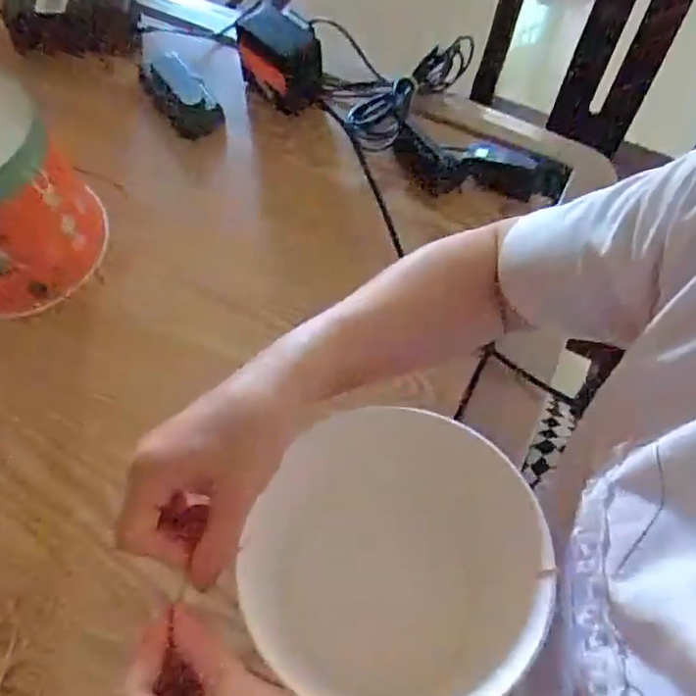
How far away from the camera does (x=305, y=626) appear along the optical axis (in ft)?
1.512

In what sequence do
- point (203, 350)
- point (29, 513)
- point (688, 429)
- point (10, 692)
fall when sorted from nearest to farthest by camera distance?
point (688, 429), point (10, 692), point (29, 513), point (203, 350)

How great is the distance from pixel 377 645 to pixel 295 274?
0.326 m

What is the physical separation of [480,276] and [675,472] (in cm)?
18.3

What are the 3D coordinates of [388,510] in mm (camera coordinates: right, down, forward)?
(30, 120, 493)

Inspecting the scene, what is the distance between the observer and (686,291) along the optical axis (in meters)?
0.312

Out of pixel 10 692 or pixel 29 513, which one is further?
pixel 29 513

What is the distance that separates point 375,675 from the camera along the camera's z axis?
1.487ft

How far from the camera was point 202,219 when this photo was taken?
62.4 centimetres

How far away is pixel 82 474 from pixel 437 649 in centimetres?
28.6

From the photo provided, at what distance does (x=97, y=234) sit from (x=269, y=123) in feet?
0.665

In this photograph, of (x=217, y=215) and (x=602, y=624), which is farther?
(x=217, y=215)

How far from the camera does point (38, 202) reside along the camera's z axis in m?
0.504

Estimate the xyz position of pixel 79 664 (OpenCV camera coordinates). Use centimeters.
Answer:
(-17.4, 20.5, 43.1)

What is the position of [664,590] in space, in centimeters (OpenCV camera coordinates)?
(14.4, 11.0, 30.2)

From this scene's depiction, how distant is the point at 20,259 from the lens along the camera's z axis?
525 mm

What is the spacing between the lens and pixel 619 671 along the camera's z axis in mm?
315

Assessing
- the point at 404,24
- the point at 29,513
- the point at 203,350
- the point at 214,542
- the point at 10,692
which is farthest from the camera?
the point at 404,24

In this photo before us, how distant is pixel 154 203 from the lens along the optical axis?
62.4 cm

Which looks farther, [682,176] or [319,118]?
[319,118]

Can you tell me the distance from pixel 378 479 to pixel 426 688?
14.3 cm

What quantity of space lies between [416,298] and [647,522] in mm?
187

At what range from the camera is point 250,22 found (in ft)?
2.139
